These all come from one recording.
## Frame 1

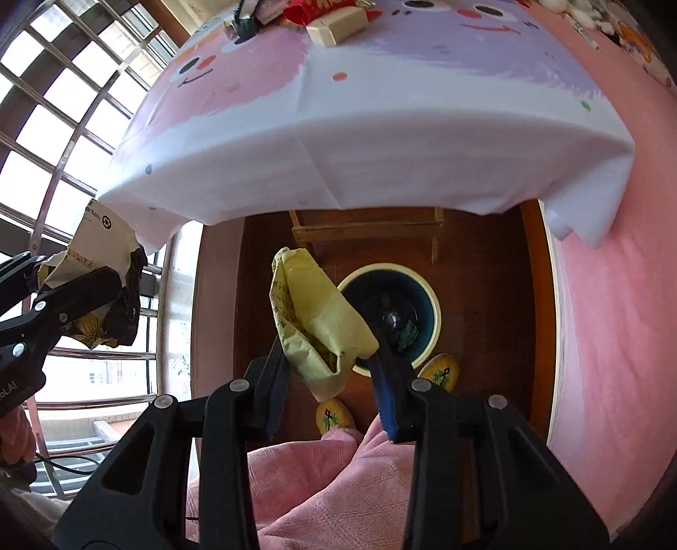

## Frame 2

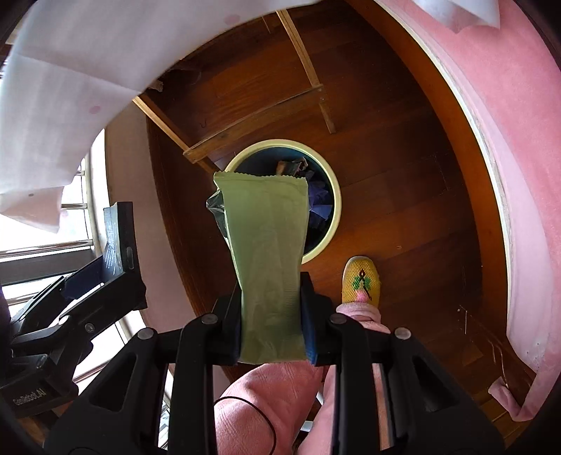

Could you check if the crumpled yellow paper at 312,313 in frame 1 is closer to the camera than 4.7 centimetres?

no

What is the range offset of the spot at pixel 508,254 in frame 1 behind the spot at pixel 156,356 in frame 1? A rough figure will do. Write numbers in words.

eighteen centimetres

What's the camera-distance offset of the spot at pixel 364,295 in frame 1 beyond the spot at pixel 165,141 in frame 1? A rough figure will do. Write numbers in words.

forty-six centimetres

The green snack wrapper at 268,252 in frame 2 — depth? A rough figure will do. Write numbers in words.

ten centimetres

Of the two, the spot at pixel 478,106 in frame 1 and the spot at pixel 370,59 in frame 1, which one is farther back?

the spot at pixel 370,59 in frame 1

